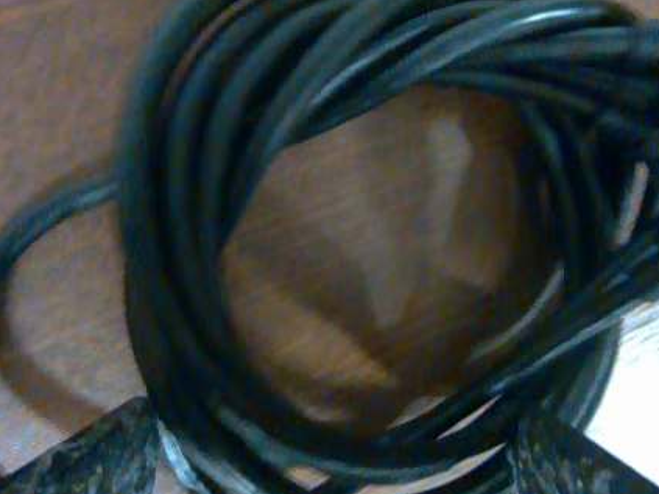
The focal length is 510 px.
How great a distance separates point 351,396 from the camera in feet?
0.40

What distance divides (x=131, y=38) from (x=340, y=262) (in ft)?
0.22

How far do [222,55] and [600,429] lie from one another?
13.7cm

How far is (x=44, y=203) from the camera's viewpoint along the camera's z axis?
107 mm

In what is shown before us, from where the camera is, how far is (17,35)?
10.4cm

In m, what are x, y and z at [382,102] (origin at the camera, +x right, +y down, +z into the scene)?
(0.011, -0.029, 0.101)

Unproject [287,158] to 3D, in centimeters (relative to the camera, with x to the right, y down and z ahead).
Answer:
(-0.9, -2.0, 11.5)

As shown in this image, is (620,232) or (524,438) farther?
(620,232)

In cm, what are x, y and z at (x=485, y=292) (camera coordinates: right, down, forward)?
(4.0, 1.1, 12.7)

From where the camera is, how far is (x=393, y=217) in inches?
4.78

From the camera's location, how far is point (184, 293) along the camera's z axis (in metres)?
0.10

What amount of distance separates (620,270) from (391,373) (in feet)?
0.19

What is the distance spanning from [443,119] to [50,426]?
0.370 feet

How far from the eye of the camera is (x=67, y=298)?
4.31 inches

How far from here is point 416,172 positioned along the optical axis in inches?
4.79

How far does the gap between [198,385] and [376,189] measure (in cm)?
5.9

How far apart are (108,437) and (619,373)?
0.13m

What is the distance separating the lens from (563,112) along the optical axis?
0.366 feet

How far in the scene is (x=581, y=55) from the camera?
101 millimetres
